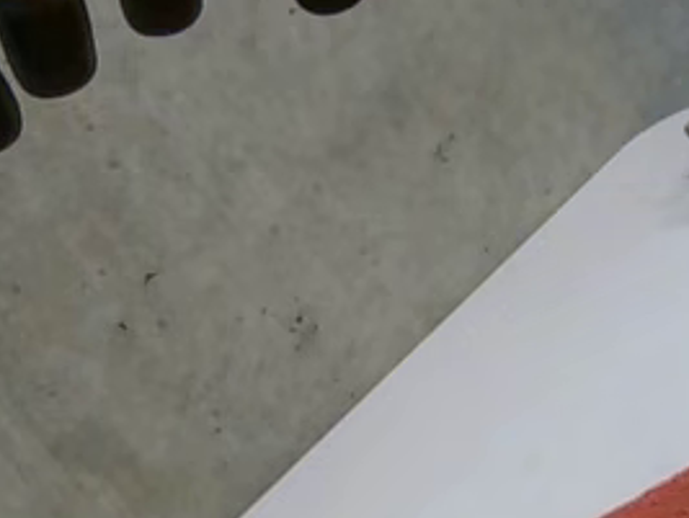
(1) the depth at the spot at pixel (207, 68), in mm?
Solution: roughly 739 millimetres
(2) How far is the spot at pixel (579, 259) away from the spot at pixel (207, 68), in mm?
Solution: roughly 299 millimetres
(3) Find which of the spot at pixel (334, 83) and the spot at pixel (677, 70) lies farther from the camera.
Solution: the spot at pixel (677, 70)
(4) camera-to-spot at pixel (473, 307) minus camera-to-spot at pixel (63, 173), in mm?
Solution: roughly 121 millimetres
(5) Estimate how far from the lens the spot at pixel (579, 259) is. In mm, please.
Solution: roughly 740 millimetres
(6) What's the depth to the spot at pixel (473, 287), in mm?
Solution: roughly 839 millimetres
